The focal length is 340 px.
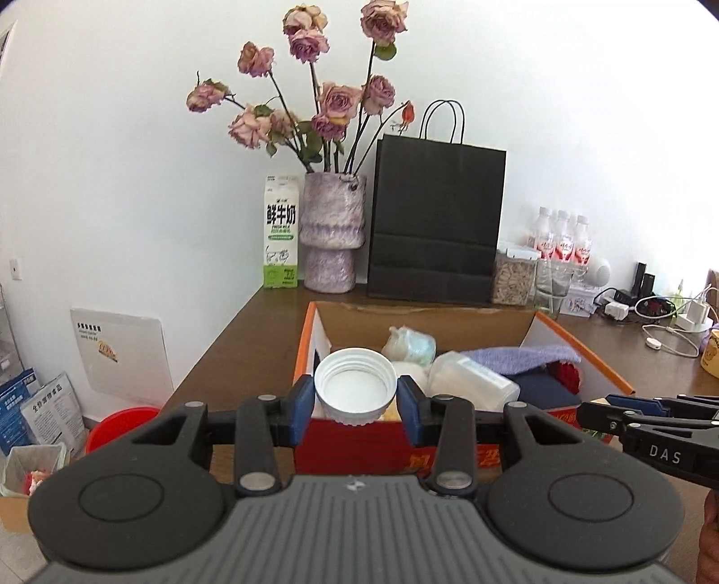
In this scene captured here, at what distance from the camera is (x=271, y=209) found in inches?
25.91

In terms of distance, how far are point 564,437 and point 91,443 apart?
3.681 feet

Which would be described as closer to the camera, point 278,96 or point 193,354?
point 278,96

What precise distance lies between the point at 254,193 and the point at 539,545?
815 mm

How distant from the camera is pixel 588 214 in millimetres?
731

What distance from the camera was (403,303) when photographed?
0.683 m

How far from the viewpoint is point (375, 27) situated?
1.234 ft

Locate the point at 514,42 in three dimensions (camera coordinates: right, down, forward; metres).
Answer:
(0.397, -0.650, 0.590)

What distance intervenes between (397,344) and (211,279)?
61.9cm

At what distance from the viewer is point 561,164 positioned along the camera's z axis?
0.693 meters

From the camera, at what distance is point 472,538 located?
0.042m

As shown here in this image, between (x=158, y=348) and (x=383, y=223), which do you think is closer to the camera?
(x=383, y=223)

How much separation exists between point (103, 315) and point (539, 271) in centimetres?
124.9

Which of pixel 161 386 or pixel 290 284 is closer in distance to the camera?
pixel 290 284

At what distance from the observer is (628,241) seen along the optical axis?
2.451 ft

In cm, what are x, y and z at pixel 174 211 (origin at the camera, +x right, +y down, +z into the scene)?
(-47.3, -23.2, 76.0)

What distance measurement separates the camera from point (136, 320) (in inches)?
34.12
